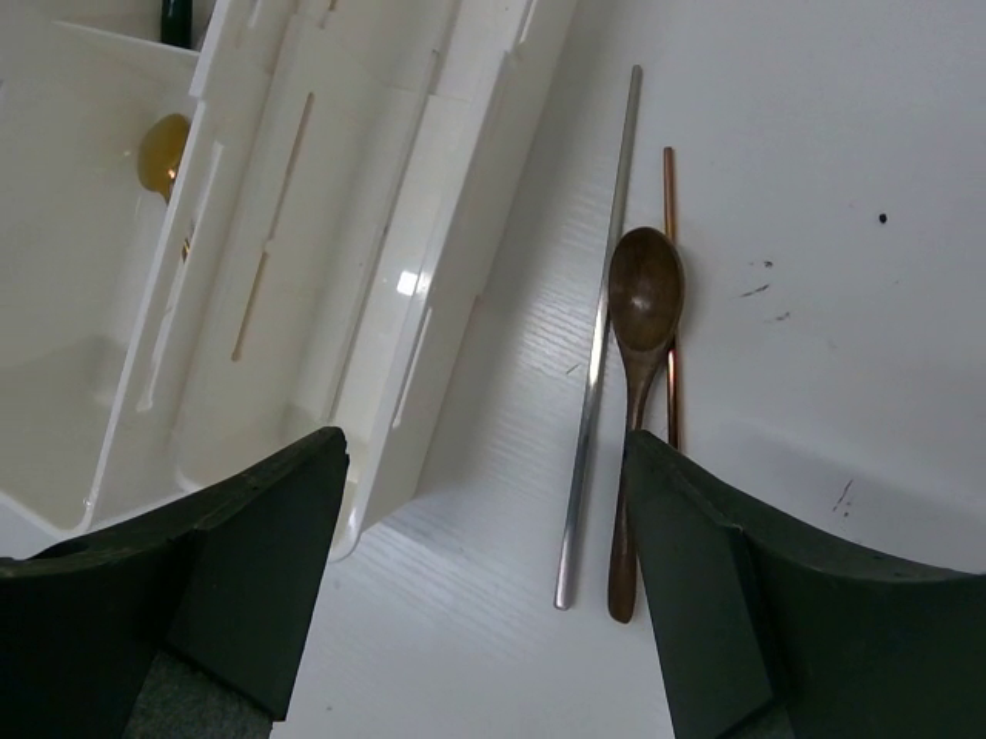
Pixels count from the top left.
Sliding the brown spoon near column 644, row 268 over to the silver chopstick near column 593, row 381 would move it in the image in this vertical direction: down.
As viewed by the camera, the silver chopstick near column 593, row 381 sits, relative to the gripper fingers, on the right.
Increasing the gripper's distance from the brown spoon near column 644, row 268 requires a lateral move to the left.
